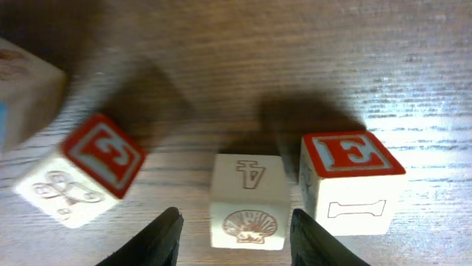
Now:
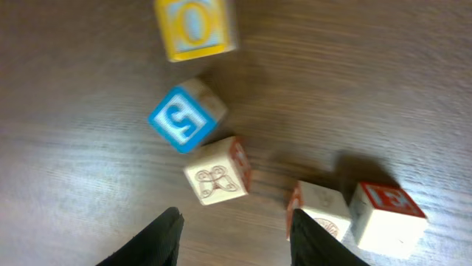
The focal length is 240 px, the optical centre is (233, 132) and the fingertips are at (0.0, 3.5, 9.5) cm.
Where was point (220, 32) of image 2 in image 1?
out of view
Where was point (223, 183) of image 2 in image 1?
[78, 194]
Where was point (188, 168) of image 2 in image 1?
[15, 184]
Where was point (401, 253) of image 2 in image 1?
[377, 228]
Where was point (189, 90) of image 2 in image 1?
out of view
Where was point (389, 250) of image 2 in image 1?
[358, 228]
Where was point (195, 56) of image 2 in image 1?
out of view
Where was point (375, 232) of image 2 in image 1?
[330, 211]
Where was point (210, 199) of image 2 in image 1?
[77, 218]
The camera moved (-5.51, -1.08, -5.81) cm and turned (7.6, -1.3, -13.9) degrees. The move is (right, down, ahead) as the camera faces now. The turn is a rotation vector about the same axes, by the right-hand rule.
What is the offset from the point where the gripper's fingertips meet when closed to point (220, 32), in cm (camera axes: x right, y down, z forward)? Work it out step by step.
Same point in image 1: out of view, so can't triangulate
Estimated depth ≈ 11.6 cm
Right of the camera = (x − centre x) × depth / focal length = (220 − 233) × 11.6 / 240 = -0.6 cm
Down from the camera = (y − centre y) × depth / focal length = (32 − 132) × 11.6 / 240 = -4.8 cm
From the fingertips = (right, down, depth) − fingertips = (-0.6, -4.8, 11.6) − (0.0, 3.5, 9.5) = (-0.6, -8.3, 2.1) cm
Between the fingers? no
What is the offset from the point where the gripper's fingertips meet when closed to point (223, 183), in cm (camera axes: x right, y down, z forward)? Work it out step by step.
Same point in image 1: (78, 194)
Lens distortion: small
Corrected for the turn = (78, 194) rotated by (-7.6, 1.3, 13.9) degrees = (66, 188)
Disparity in x = 66 − 223 = -157 px
Pixels from centre = 66 − 233 = -167 px
Depth = (focal length × move right − pixels from centre × move ahead) / disparity = (240 × (-5.51) − (-167) × (-5.81)) / (-157) = (-1322.4 − 970.27) / (-157) = -2292.67 / (-157) = 14.6 cm
Right of the camera = (x − centre x) × depth / focal length = (223 − 233) × 14.6 / 240 = -0.6 cm
Down from the camera = (y − centre y) × depth / focal length = (183 − 132) × 14.6 / 240 = 3.1 cm
From the fingertips = (right, down, depth) − fingertips = (-0.6, 3.1, 14.6) − (0.0, 3.5, 9.5) = (-0.6, -0.4, 5.1) cm
Between the fingers? no
